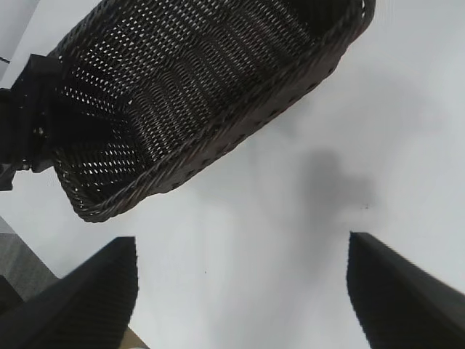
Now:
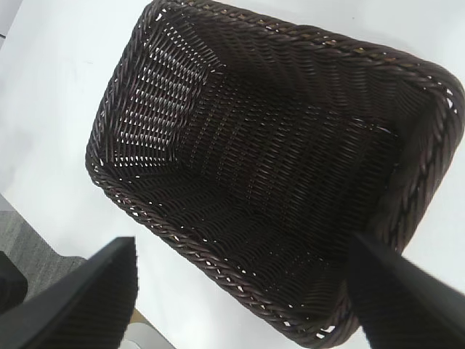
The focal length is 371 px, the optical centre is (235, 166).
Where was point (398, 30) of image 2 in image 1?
[389, 55]
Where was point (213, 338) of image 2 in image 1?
out of view
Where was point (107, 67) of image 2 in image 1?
hidden
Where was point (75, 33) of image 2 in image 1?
hidden
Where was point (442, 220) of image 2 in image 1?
[437, 241]
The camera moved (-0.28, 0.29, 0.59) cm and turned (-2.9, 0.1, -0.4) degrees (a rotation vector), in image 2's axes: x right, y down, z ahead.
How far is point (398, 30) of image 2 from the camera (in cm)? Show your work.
Match in image 1: (389, 55)
Lens distortion: small
Without the rotation = (389, 55) rotated by (2.9, -0.1, 0.4) degrees = (392, 35)
Disparity in x = 392 - 398 = -6 px, too small to triangulate
Estimated depth ~ 34.7 cm
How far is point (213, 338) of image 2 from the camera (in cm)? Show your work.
Match in image 1: out of view, so can't triangulate
Estimated depth ~ 36.8 cm
